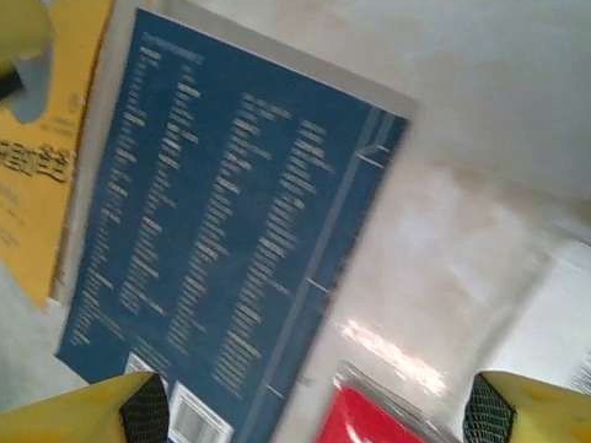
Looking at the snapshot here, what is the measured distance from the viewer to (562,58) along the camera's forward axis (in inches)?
5.26

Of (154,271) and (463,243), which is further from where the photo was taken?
(154,271)

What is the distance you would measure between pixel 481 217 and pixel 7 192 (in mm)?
261

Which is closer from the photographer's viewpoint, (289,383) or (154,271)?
(289,383)

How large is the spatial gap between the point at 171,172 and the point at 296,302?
3.10 inches

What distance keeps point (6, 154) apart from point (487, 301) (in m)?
0.266

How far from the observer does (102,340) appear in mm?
254

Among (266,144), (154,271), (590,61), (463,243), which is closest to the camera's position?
(590,61)

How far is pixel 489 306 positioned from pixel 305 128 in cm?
8.7

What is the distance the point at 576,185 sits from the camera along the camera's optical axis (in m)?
0.135

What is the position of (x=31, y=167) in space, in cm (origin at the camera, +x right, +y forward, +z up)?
(-14.3, 26.5, 2.9)

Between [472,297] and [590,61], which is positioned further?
[472,297]

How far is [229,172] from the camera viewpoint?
0.195 meters

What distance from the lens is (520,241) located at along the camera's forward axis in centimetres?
14.4

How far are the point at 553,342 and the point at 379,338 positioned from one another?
0.058 metres

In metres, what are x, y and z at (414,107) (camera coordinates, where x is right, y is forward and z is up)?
(0.040, 0.159, 0.038)

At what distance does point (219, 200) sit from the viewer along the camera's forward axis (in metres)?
0.199

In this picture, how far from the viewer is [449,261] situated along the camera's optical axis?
0.157 meters

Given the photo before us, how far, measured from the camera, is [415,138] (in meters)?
0.160

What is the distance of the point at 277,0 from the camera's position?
18.5cm

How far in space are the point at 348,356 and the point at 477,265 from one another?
0.200 ft

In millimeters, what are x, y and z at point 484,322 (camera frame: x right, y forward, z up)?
(61, 153, -32)

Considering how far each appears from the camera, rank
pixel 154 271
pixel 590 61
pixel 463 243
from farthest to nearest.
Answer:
1. pixel 154 271
2. pixel 463 243
3. pixel 590 61
